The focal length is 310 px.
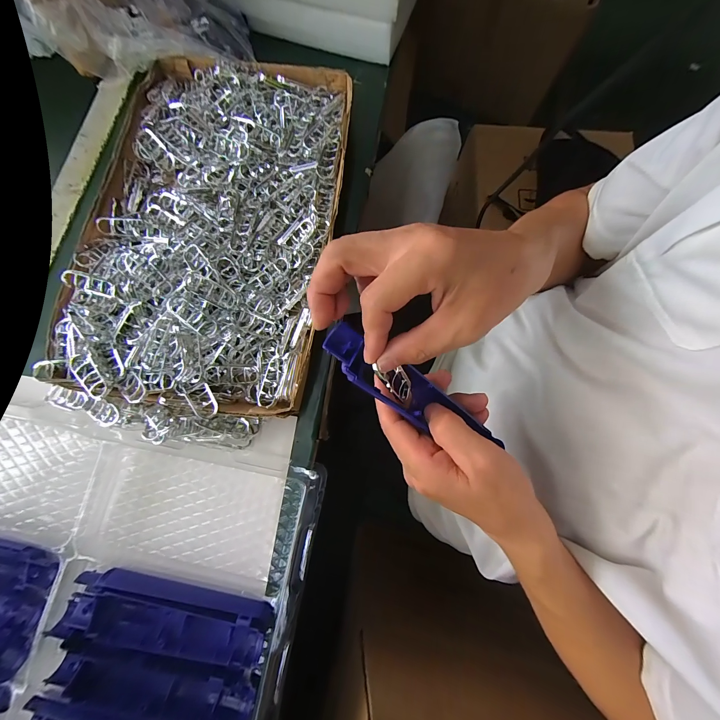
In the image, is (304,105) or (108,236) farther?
(304,105)

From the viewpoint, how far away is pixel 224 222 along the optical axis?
0.350m

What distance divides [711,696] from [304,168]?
21.12 inches

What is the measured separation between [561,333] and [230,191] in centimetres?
38.8

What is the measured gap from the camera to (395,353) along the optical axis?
207 mm

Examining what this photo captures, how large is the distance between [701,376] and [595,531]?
14.8cm

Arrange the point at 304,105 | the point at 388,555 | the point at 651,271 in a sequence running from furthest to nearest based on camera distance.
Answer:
the point at 388,555 → the point at 304,105 → the point at 651,271

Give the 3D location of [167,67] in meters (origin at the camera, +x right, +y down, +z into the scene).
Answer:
(-0.249, -0.378, 0.403)

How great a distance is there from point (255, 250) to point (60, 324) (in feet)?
0.687

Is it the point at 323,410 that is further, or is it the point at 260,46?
the point at 260,46

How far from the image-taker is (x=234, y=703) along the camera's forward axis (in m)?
0.268

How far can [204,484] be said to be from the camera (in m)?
0.316

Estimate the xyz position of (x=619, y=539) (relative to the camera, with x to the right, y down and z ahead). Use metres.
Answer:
(0.209, 0.144, 0.251)

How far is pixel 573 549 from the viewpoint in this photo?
0.901ft

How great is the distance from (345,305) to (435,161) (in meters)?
0.808

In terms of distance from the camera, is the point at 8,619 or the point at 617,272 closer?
the point at 617,272

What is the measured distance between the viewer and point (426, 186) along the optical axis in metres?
0.829

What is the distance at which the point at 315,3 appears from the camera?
0.397 metres

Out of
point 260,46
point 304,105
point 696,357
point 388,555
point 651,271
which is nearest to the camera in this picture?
point 696,357

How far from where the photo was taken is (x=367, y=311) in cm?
19.3

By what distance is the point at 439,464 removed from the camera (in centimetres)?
22.2

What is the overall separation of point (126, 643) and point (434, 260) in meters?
0.394

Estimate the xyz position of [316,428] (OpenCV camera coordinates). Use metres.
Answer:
(-0.047, 0.074, 0.335)
